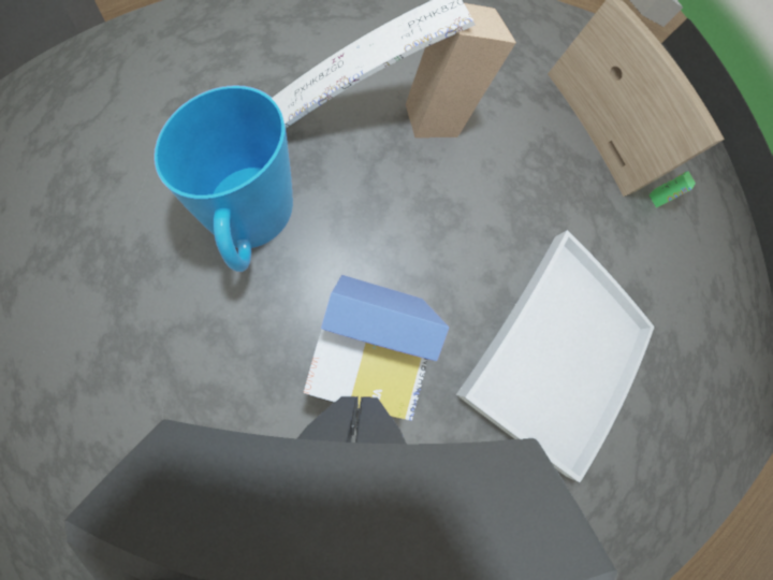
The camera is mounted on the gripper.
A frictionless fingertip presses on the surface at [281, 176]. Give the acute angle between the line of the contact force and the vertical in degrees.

89

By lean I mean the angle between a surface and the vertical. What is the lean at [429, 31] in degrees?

50

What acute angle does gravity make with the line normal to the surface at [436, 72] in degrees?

89

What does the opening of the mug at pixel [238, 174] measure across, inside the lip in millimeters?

81

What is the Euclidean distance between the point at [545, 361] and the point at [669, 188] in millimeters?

302

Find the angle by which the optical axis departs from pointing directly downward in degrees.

14

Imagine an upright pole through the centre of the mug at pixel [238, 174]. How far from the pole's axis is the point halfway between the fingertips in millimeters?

167

